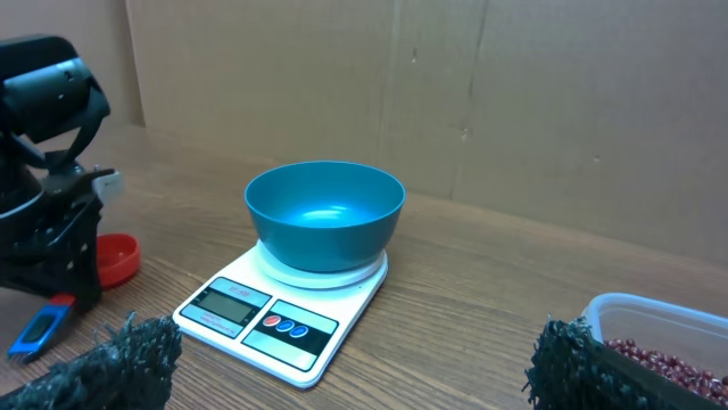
Q1. To keep clear of the display, which way should the gripper head, right or left, from the camera's view?
A1. Right.

Q2. In photo terms, if a rope tied to the display is pulled rightwards, does the display move toward the centre or away from the centre?
A2. Toward the centre.

